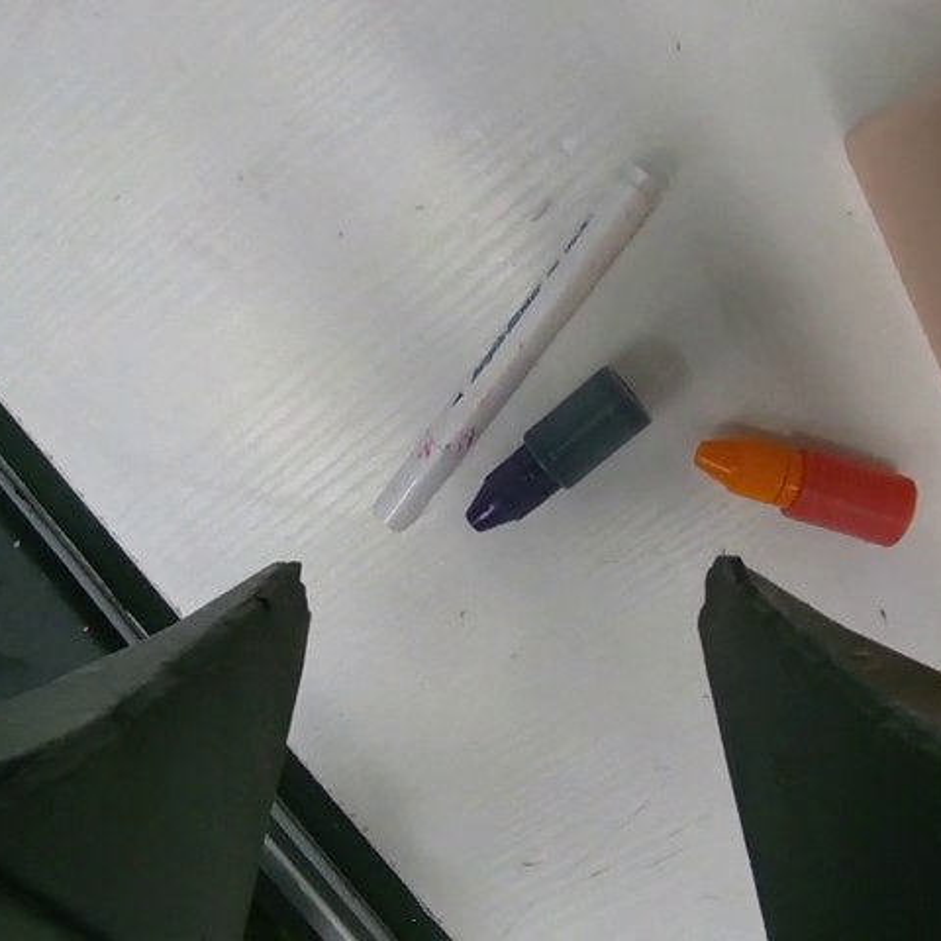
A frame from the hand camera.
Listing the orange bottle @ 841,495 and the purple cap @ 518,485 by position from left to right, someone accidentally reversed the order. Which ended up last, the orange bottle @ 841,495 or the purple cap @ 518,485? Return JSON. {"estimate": "the purple cap"}
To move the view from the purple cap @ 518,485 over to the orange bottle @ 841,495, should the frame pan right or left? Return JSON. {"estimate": "right"}
